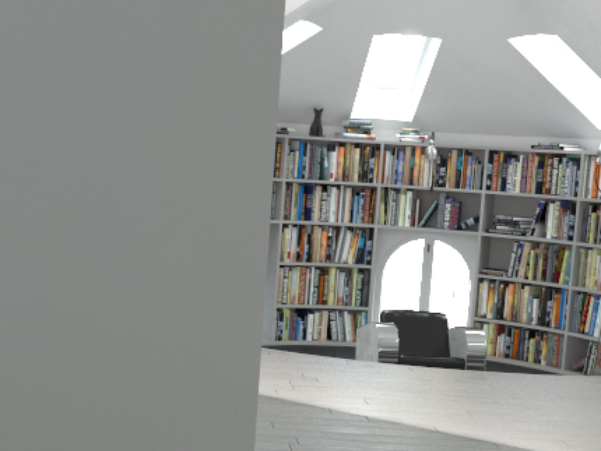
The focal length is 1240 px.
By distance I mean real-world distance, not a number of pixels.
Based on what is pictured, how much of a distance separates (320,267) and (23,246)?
8570 mm

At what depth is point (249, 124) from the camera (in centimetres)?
331

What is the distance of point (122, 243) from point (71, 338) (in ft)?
0.96

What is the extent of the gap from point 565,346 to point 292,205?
8.76 ft

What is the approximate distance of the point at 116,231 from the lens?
3290 mm

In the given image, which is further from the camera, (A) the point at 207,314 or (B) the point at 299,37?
(B) the point at 299,37

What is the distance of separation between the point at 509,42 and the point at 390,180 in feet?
5.89

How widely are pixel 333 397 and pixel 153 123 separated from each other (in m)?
3.15

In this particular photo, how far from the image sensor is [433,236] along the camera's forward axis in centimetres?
1204

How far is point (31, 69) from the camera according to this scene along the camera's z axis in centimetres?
324

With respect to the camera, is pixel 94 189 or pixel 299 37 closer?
pixel 94 189

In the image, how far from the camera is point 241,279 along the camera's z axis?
3.33 m

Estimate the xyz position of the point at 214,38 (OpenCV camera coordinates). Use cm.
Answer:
(-23, -49, 329)

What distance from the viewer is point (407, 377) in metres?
6.92

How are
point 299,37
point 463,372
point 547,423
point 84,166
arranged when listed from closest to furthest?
point 84,166 < point 547,423 < point 463,372 < point 299,37

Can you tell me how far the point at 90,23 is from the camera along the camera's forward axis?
3250 millimetres

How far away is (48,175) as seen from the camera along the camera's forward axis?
3.26m

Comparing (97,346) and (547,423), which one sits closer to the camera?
(97,346)

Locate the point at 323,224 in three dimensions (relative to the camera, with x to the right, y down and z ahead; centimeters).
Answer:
(20, -1, 1150)

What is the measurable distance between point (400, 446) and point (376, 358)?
161 inches

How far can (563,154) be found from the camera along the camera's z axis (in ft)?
37.0

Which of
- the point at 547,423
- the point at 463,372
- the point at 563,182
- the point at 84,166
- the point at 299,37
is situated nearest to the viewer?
the point at 84,166

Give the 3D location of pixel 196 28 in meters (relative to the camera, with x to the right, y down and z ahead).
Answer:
(-0.28, -0.52, 3.28)
